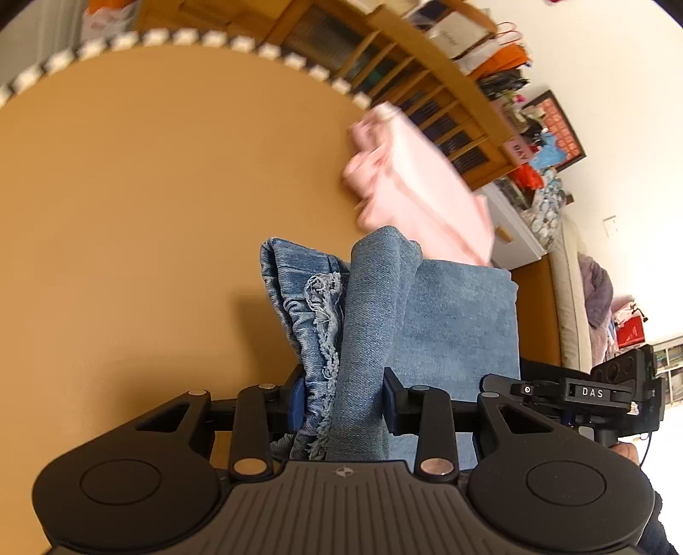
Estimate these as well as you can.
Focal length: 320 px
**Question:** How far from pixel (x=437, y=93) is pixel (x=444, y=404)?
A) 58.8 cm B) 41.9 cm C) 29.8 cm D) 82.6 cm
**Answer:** D)

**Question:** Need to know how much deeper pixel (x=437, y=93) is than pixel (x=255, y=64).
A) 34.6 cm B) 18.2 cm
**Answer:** A)

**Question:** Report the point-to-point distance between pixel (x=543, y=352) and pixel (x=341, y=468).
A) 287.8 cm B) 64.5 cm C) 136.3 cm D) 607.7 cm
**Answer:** C)

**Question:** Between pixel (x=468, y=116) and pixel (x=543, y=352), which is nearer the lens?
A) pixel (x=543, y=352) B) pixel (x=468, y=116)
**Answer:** B)

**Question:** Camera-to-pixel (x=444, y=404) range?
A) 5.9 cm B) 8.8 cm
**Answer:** B)

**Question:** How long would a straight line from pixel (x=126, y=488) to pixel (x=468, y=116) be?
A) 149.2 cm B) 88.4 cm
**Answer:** B)

